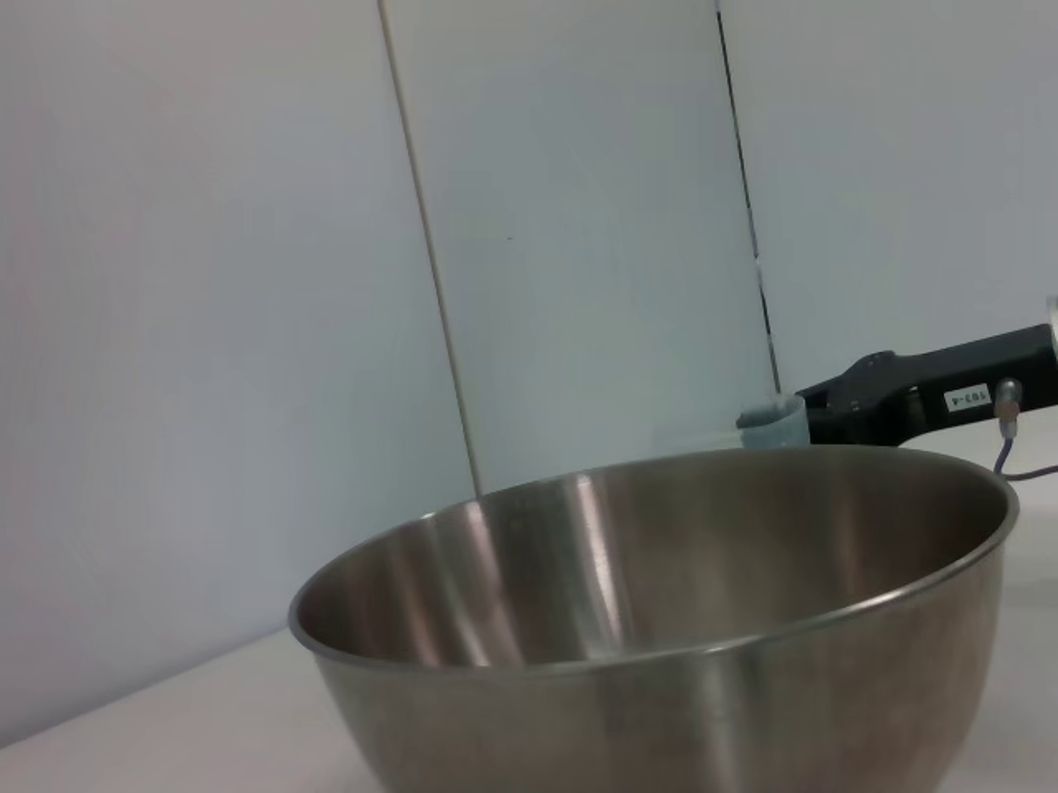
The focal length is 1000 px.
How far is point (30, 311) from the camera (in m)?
0.501
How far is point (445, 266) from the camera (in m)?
0.665
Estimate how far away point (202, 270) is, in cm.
55.7
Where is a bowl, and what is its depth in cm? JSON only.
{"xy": [739, 620], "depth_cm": 36.3}
